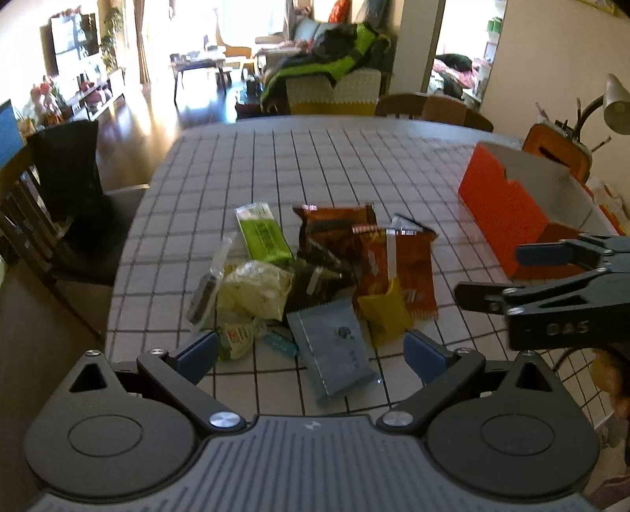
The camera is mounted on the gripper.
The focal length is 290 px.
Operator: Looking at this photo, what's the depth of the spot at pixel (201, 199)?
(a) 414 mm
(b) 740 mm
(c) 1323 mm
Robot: (a)
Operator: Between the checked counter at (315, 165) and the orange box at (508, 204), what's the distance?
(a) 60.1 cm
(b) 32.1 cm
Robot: (b)
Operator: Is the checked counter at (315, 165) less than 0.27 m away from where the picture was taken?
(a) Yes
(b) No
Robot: (b)
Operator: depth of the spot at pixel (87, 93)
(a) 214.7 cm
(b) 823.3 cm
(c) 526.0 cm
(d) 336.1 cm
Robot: (a)
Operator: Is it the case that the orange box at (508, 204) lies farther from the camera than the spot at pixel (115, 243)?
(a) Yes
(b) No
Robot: (b)
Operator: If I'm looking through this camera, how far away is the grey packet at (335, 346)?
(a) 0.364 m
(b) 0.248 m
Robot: (b)
